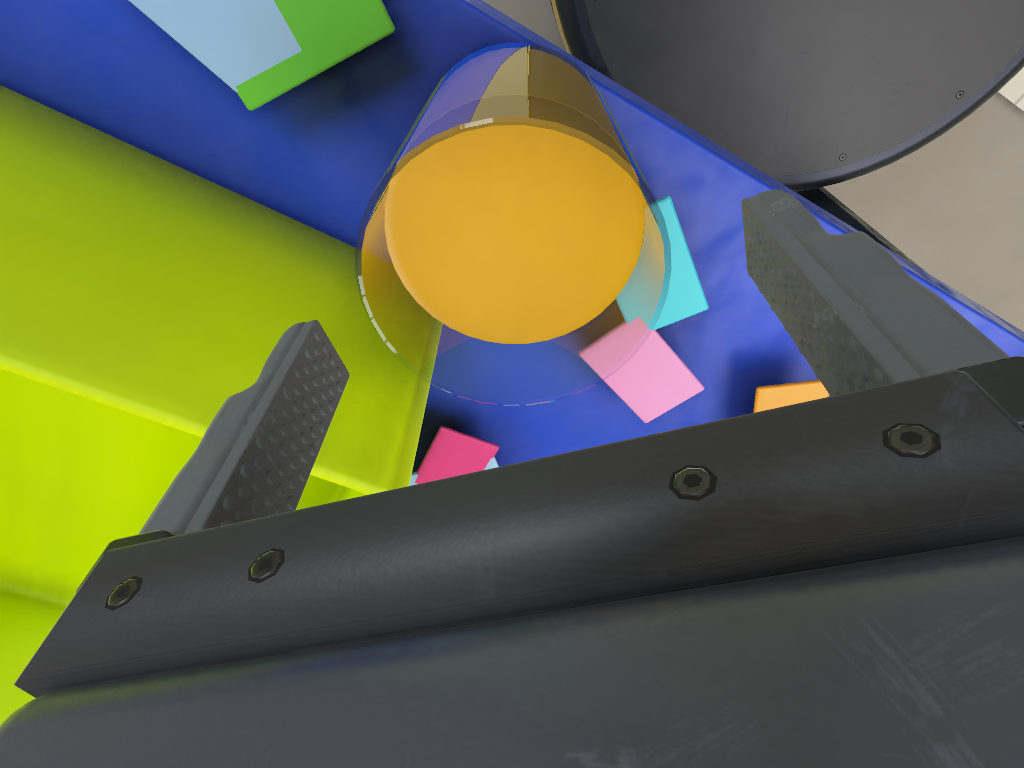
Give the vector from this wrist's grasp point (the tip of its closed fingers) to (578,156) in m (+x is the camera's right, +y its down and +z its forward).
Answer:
(0.017, -0.047, 0.028)

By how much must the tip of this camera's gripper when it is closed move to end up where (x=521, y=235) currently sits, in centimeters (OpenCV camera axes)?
(0.0, -2.7, 4.4)

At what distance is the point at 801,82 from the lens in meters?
0.670

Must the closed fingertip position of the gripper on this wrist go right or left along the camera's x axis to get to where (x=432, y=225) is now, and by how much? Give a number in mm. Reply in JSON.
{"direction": "left", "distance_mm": 30}

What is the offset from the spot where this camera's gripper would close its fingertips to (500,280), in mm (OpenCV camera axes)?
(-7, -13, 54)

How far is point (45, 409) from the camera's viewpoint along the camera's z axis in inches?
14.35

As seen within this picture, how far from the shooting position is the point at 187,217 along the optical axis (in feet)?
0.816

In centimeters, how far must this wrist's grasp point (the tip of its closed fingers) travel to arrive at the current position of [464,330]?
6.9

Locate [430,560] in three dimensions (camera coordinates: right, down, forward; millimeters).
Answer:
(-9, 19, 63)

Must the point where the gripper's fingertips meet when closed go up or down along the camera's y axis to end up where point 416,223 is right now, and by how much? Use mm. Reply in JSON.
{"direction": "up", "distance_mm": 30}

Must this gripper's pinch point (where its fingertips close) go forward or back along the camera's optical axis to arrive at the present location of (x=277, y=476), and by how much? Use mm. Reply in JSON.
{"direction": "back", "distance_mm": 28}

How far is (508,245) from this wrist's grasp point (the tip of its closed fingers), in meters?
0.052

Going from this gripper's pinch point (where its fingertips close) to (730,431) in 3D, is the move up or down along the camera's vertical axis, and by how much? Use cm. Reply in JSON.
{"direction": "down", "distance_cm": 2.8}

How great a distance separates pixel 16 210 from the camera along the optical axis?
205 millimetres

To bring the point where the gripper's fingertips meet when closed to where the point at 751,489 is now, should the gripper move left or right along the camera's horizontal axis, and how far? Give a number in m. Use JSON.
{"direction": "right", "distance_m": 0.020}

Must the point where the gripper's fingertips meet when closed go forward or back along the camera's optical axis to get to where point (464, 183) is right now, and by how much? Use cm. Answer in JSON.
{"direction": "forward", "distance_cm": 3.4}

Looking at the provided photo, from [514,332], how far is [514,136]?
7.0 cm

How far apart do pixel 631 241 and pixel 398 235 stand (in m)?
0.079

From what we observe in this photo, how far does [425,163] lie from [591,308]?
2.99 inches

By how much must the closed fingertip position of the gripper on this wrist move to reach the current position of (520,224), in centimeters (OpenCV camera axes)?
(-0.1, -3.0, 4.1)
